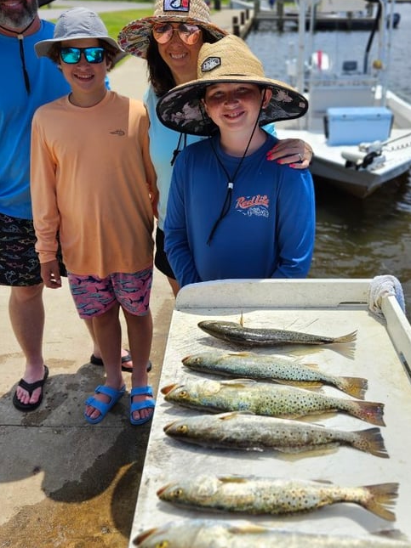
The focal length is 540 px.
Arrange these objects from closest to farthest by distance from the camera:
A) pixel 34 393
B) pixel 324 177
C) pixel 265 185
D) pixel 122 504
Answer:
1. pixel 265 185
2. pixel 122 504
3. pixel 34 393
4. pixel 324 177

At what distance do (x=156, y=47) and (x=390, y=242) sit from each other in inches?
272

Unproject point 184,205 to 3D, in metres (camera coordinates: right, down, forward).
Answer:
(-0.11, -0.37, 2.89)

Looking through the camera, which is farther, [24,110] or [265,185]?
[24,110]

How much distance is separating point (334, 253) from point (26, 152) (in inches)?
249

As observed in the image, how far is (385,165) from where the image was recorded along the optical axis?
30.4 feet

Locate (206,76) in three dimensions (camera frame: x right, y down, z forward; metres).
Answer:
(0.01, -0.93, 2.51)

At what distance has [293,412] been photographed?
205cm

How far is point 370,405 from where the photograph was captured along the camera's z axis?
6.70 feet

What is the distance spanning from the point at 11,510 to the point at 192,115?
2.47 metres

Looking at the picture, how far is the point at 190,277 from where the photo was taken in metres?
3.05

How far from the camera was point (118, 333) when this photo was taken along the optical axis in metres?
3.90

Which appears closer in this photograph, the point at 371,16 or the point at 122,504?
the point at 122,504

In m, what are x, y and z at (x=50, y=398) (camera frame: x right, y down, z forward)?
(-1.15, 0.93, 4.15)

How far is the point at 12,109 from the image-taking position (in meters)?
3.36

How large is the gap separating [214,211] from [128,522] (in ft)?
6.03

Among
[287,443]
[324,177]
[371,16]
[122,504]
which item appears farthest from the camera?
[371,16]

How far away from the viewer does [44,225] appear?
131 inches

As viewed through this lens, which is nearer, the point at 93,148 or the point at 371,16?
the point at 93,148

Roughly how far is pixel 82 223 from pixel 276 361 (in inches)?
62.7

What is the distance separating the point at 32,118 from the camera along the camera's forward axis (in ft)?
10.9

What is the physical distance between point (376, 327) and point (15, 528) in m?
2.26

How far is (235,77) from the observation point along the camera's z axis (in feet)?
8.05
